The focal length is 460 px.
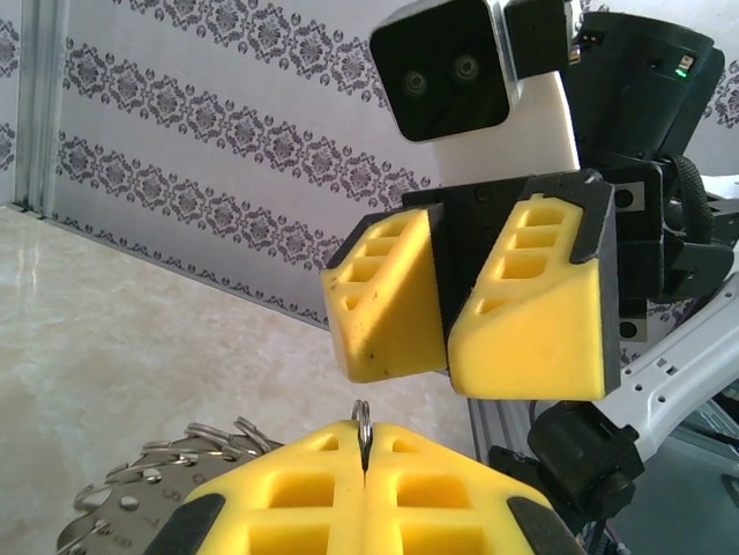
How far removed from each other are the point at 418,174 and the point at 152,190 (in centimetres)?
41.0

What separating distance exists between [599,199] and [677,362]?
1.120ft

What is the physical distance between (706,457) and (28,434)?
35.70 inches

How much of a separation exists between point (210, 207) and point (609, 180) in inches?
25.22

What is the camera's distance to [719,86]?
571 mm

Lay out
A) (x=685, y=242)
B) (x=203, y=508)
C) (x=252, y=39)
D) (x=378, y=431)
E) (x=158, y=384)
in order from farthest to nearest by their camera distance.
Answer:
(x=252, y=39) > (x=158, y=384) > (x=685, y=242) > (x=378, y=431) > (x=203, y=508)

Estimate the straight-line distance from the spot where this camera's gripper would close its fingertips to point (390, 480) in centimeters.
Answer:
2.5

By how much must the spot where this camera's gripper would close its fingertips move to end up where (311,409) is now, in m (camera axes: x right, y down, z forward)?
(-0.056, 0.106, 0.404)

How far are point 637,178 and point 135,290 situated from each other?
575 mm

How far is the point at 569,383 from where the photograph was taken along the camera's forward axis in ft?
0.34

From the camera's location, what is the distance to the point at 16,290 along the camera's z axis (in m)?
0.50

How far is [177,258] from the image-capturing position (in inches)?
29.18

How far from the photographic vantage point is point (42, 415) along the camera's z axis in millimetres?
376

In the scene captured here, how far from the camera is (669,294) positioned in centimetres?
23.6

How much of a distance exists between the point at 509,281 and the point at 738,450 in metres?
0.96

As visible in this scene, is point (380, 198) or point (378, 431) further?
point (380, 198)

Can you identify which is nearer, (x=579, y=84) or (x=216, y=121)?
(x=579, y=84)

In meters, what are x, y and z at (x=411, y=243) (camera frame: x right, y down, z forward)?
(0.015, -0.012, 0.141)

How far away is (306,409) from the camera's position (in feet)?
1.63

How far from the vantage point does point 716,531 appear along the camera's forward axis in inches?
21.96

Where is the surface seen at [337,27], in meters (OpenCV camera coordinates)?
(-0.031, -0.331, 0.589)

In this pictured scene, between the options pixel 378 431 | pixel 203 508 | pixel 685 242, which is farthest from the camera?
pixel 685 242

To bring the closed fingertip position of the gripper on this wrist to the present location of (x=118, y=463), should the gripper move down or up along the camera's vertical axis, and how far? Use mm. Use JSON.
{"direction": "down", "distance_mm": 113}

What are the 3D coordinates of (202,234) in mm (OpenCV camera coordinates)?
(-253, -75, 721)

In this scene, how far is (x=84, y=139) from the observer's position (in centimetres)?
68.6

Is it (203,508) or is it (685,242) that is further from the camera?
(685,242)

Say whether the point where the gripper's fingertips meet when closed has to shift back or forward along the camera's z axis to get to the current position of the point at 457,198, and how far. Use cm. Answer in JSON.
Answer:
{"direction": "forward", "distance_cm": 7.1}
